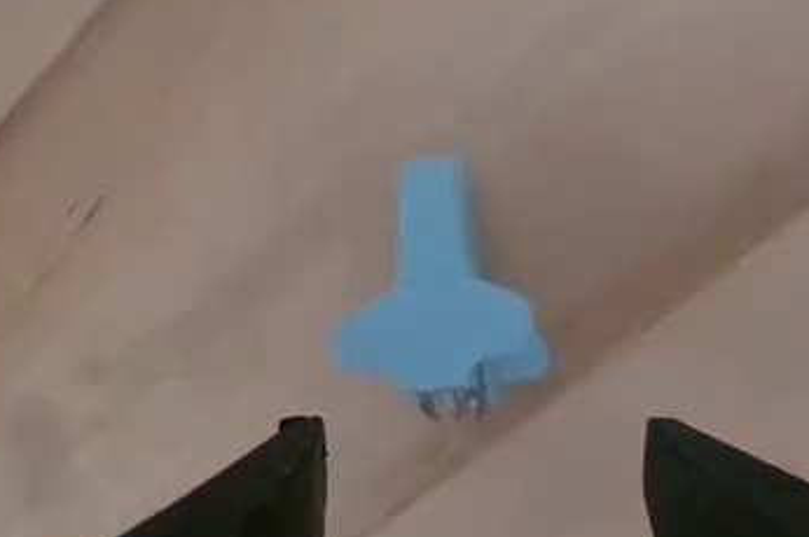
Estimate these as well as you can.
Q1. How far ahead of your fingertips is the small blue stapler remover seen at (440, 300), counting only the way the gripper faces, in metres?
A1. 0.027 m

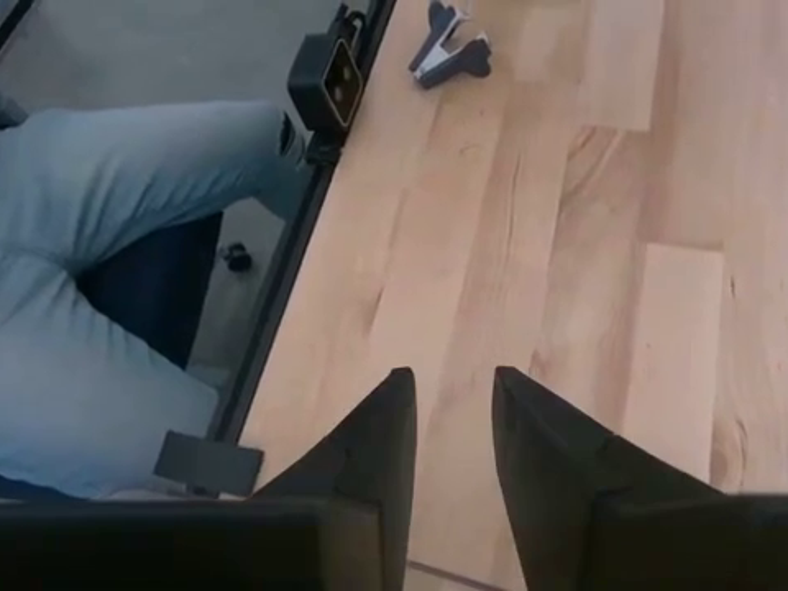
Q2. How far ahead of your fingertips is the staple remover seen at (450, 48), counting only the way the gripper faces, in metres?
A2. 0.308 m

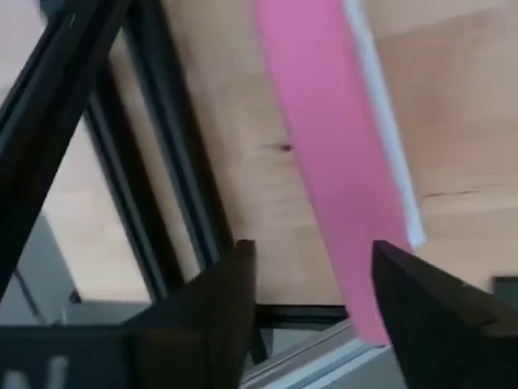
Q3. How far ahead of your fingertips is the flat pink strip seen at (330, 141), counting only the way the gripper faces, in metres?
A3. 0.029 m

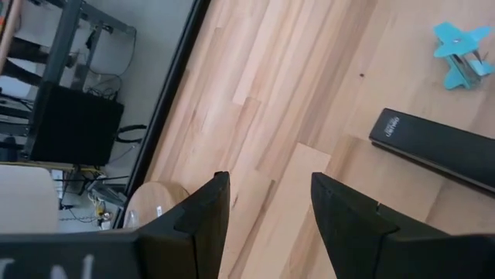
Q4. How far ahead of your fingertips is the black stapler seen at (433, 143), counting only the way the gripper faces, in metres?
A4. 0.066 m

